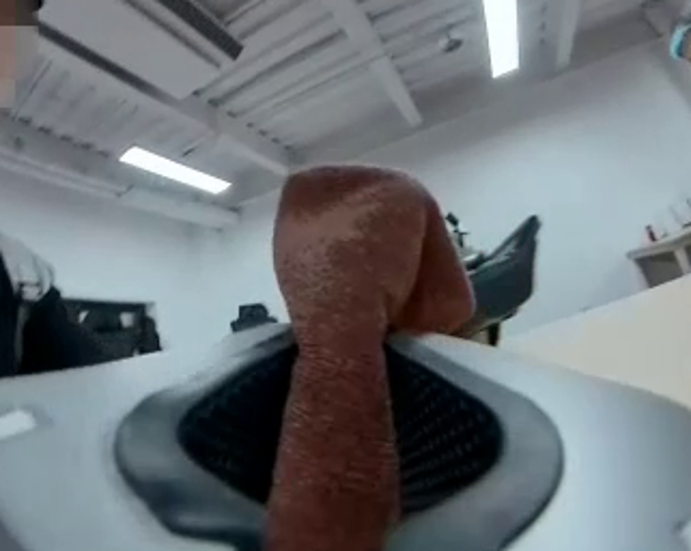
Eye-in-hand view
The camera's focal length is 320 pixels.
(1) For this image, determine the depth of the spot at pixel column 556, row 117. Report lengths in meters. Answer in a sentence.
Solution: The picture puts the spot at pixel column 556, row 117 at a depth of 2.77 m.
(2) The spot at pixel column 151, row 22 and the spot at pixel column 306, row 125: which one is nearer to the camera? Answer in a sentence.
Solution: Between the spot at pixel column 151, row 22 and the spot at pixel column 306, row 125, the one that comes first in depth is the spot at pixel column 151, row 22.
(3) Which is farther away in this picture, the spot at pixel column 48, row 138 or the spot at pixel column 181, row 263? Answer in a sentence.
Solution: As for the spot at pixel column 48, row 138 and the spot at pixel column 181, row 263, the farther away is the spot at pixel column 181, row 263.
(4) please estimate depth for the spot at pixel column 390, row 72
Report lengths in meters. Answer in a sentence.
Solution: The distance from the camera to the spot at pixel column 390, row 72 comes out to 2.50 m.
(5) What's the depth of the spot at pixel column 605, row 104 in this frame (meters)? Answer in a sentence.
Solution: The camera sees the spot at pixel column 605, row 104 at a depth of 2.52 m.
